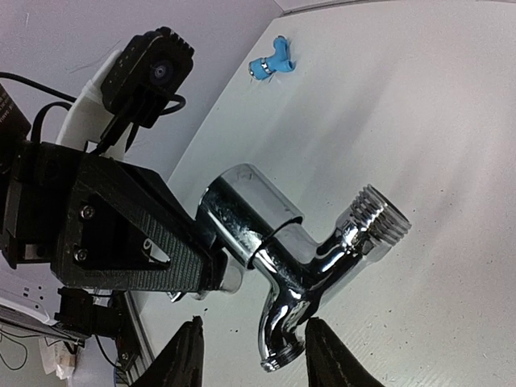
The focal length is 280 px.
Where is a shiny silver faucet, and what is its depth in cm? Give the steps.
Location: (255, 221)
Edges: (211, 184), (335, 292)
Size in pixels = √((335 − 211)² + (292 − 184)²) = 164 px
Real size ≈ 5.6 cm
Depth = focal length × real size ÷ size in pixels = 280 × 5.6 ÷ 164 = 9.6 cm
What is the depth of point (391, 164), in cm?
25.3
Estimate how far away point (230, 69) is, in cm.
59.9
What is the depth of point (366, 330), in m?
0.21
